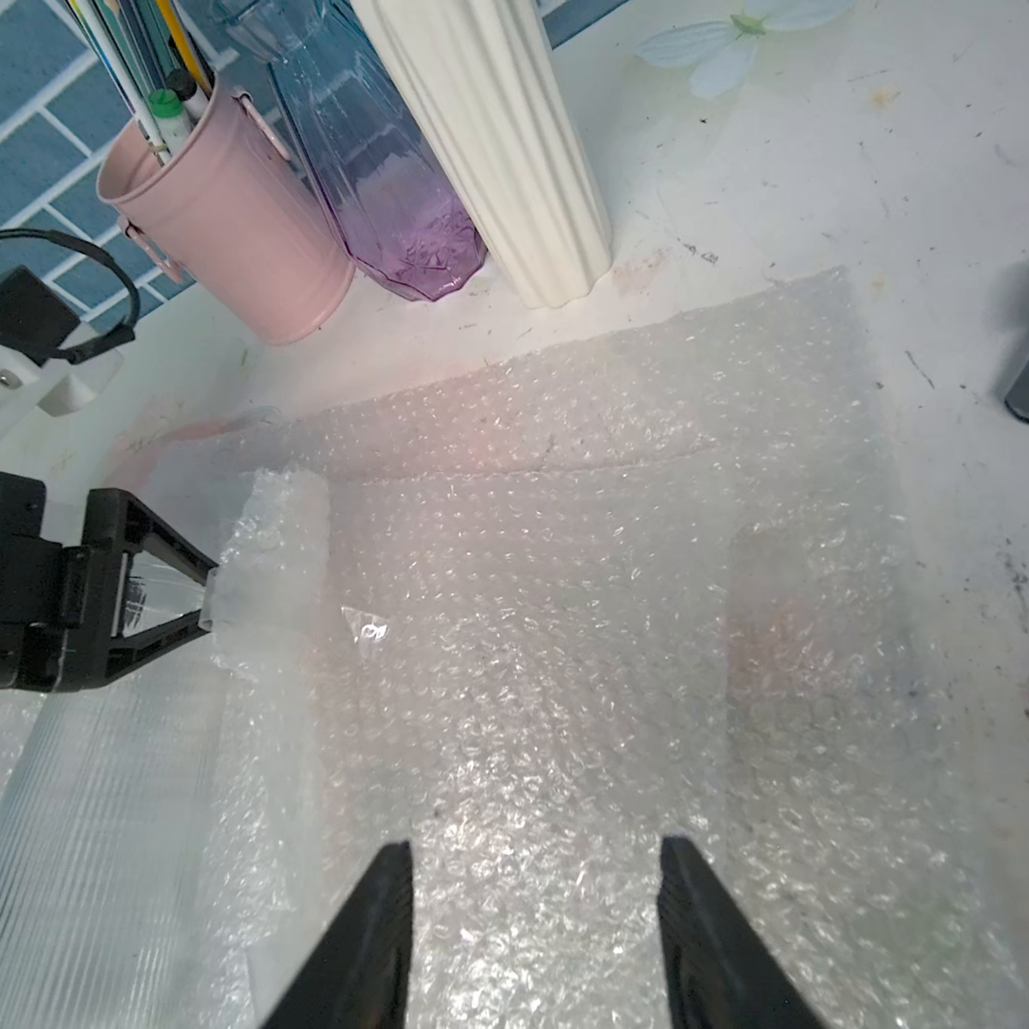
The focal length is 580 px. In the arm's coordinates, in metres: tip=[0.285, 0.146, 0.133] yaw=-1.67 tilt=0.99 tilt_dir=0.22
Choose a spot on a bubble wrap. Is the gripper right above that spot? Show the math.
Bubble wrap: at (611, 520)
Going straight down, the gripper lands at: (676, 849)
Gap right in the picture ≈ -0.015 m
Gap up in the picture ≈ 0.117 m
Picture right, in the arm's axes = (cos(yaw), sin(yaw)) = (cos(-1.67), sin(-1.67)) = (-0.099, -0.995)
Picture up, in the arm's axes = (-sin(yaw), cos(yaw)) = (0.995, -0.099)
Move = gap right * picture right + gap up * picture up = -0.015 * (-0.099, -0.995) + 0.117 * (0.995, -0.099) = (0.118, 0.003) m
New position = tip + move = (0.285, 0.146) + (0.118, 0.003) = (0.403, 0.149) m
Distance to move = sqrt(0.118^2 + 0.003^2) = 0.118 m
Lined up (within 0.02 m)? 0.118 >= 0.02, so no
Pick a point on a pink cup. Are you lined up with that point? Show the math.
Pink cup: at (217, 212)
Going straight down, the gripper lands at: (676, 849)
Gap right in the picture ≈ -0.205 m
Gap up in the picture ≈ 0.293 m
Picture right, in the arm's axes = (cos(yaw), sin(yaw)) = (cos(-1.67), sin(-1.67)) = (-0.099, -0.995)
Picture up, in the arm's axes = (-sin(yaw), cos(yaw)) = (0.995, -0.099)
Move = gap right * picture right + gap up * picture up = -0.205 * (-0.099, -0.995) + 0.293 * (0.995, -0.099) = (0.312, 0.175) m
New position = tip + move = (0.285, 0.146) + (0.312, 0.175) = (0.597, 0.321) m
Distance to move = sqrt(0.312^2 + 0.175^2) = 0.358 m
Lined up (within 0.02 m)? 0.358 >= 0.02, so no
